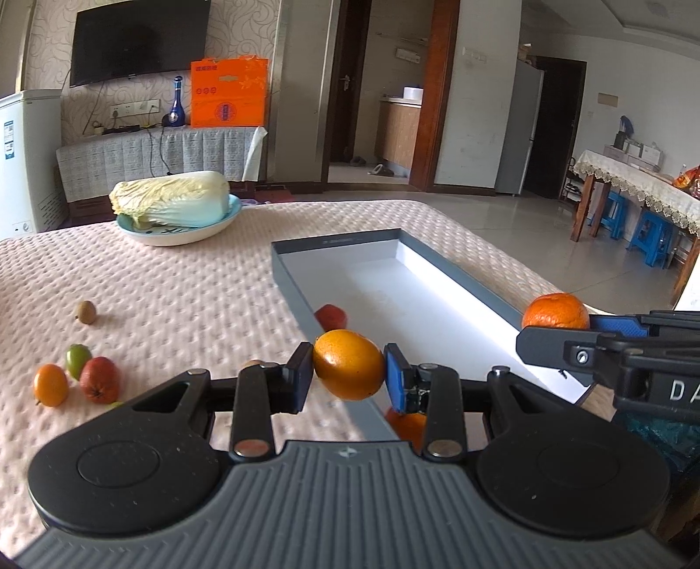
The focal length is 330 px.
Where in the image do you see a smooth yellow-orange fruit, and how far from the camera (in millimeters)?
(349, 364), 134 millimeters

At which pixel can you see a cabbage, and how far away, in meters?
(171,199), 0.406 meters

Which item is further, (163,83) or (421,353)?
(163,83)

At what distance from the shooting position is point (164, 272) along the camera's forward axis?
1.138 feet

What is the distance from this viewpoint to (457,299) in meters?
0.34

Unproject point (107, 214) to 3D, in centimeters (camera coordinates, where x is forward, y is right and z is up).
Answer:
(144.1, -135.1, 33.8)

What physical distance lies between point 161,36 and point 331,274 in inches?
79.83

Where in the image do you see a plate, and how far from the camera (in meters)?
(175, 234), 0.383 meters

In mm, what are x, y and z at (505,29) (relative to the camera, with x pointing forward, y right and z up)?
(2115, 1443, 2256)

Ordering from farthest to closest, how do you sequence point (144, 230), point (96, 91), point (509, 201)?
point (509, 201) > point (96, 91) > point (144, 230)

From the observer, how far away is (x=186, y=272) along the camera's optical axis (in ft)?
1.16

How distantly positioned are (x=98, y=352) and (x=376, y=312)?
0.890 ft

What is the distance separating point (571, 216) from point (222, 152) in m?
3.48

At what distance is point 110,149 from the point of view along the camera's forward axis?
1.28 meters

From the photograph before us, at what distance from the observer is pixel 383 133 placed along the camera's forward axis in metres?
3.40

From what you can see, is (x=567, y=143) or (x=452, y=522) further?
(x=567, y=143)

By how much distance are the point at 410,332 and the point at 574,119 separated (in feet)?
14.50

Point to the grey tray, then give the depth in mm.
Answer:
[289,280], 293 mm

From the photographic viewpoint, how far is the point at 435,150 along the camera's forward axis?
2559mm

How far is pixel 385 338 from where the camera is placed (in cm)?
28.8

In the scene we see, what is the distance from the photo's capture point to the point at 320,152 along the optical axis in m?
2.18
